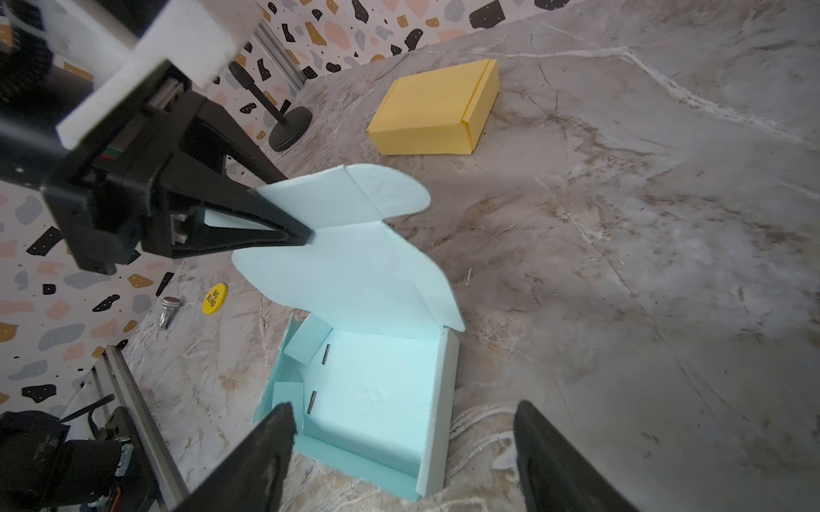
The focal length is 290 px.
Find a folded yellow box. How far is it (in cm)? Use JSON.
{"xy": [434, 111], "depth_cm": 35.1}
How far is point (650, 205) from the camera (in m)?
0.229
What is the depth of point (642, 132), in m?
0.260
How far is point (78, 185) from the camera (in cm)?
11.3
